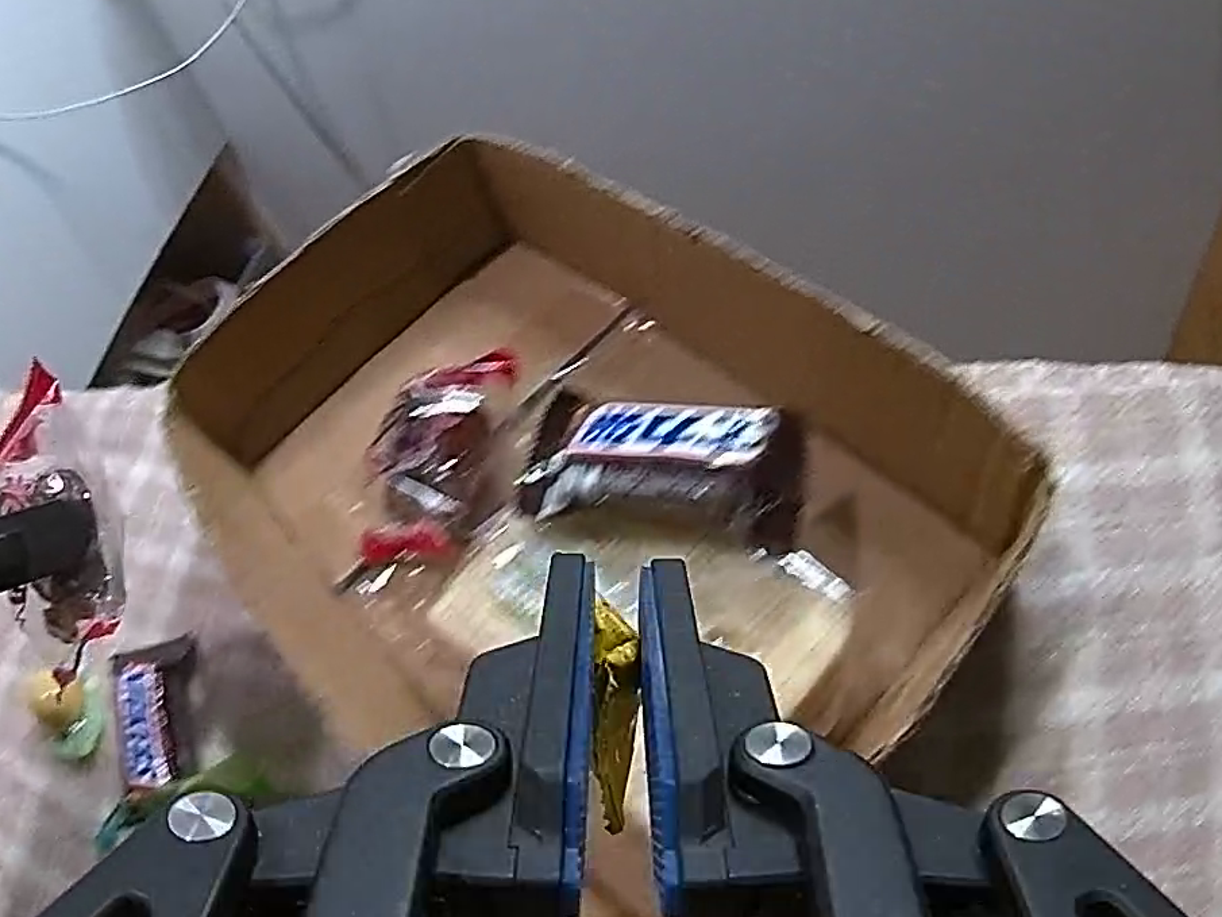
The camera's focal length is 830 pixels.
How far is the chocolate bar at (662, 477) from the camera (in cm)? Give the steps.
Actual span ≈ 3.1 cm
Edge pixels: (656, 518), (673, 404)
Span in the image = √((673 − 656)² + (518 − 404)²) = 115 px
Depth = focal length × actual span / span in the image = 830 × 3.1 / 115 = 22.4 cm
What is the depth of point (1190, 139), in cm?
56.8
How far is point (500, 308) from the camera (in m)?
0.342
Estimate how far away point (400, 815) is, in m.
0.068
